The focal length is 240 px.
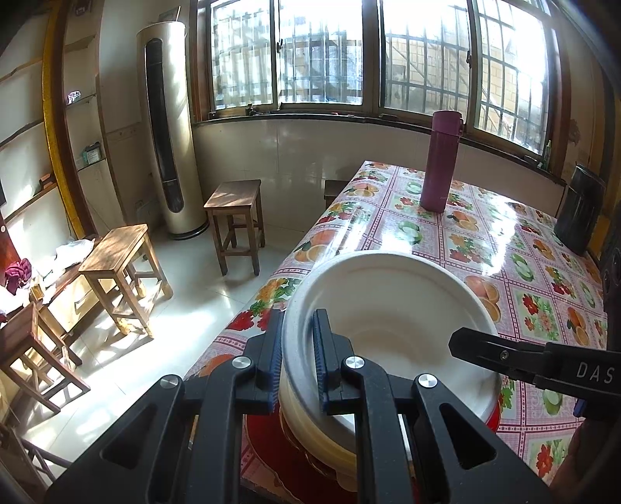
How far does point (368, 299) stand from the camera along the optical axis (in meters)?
0.151

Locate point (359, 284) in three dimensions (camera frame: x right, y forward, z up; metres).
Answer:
(0.038, 0.146, -0.019)

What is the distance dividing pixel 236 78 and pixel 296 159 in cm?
86.1

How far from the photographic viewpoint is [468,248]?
0.343 meters

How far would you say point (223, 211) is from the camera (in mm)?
1169

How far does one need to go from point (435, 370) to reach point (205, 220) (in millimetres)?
1970

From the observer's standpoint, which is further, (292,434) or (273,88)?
(273,88)

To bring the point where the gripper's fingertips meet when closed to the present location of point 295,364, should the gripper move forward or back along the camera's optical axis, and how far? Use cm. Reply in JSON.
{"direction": "back", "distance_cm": 4.1}

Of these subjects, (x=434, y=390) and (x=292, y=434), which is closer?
(x=434, y=390)

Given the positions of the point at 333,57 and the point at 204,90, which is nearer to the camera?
the point at 333,57

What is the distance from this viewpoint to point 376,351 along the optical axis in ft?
0.494

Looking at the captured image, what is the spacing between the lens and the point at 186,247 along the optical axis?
5.519ft

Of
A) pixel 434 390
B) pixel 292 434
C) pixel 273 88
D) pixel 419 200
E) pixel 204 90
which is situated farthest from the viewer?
pixel 204 90

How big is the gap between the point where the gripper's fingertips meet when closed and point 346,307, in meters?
0.035

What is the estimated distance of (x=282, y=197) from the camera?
170.7 centimetres

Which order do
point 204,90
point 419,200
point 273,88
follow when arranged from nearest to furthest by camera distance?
point 419,200, point 273,88, point 204,90

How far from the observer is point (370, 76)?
1.095 meters

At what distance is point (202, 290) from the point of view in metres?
1.330

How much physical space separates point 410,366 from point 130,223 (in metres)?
1.995

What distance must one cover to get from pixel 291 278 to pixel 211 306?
3.578 ft

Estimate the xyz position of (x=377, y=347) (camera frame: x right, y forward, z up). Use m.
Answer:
(0.055, 0.152, -0.064)

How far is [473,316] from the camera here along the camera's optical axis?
122 mm

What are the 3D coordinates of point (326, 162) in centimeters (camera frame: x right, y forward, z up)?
(18.1, 141.4, 57.8)

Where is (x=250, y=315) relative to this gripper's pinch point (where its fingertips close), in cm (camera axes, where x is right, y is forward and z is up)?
(-5.0, 11.6, -3.0)

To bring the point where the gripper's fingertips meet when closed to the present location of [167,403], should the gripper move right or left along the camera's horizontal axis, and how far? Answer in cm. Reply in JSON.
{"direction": "left", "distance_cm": 3.8}

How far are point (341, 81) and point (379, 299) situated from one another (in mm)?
1563

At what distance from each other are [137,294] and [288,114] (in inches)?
57.01
